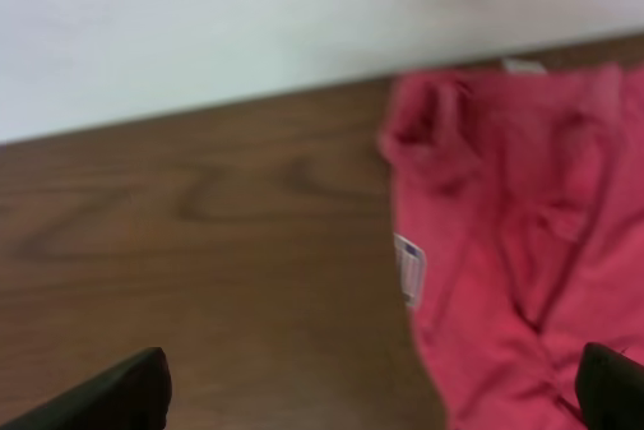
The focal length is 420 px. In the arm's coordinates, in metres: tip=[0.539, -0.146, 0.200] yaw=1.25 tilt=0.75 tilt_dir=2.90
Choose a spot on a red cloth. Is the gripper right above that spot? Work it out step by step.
Red cloth: pixel (587, 204)
Spot straight below the gripper: (394, 370)
Gap right in the image ≈ 0.141 m
Gap up in the image ≈ 0.113 m
Image right, in the arm's axes = (cos(yaw), sin(yaw)) = (cos(1.25), sin(1.25)) = (0.315, 0.949)
Image up, in the arm's axes = (-sin(yaw), cos(yaw)) = (-0.949, 0.315)
Move = gap right · image right + gap up · image up = 0.141 · (0.315, 0.949) + 0.113 · (-0.949, 0.315) = (-0.063, 0.169) m
Target = tip + move = (0.539, -0.146) + (-0.063, 0.169) = (0.476, 0.023) m
Length of the move = √((-0.063)² + 0.169²) = 0.180 m
Lined up (within 0.02 m)? 0.180 ≥ 0.02, so no
